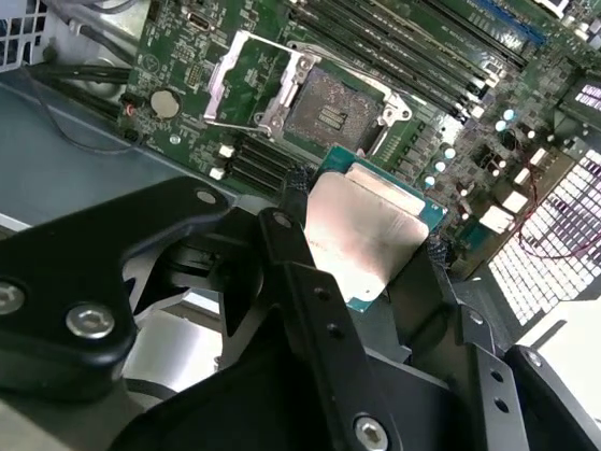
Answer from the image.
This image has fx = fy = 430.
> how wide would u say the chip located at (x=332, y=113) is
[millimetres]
Best guess: 56 mm.
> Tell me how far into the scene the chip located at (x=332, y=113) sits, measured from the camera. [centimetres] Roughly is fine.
Estimated at 32 cm.
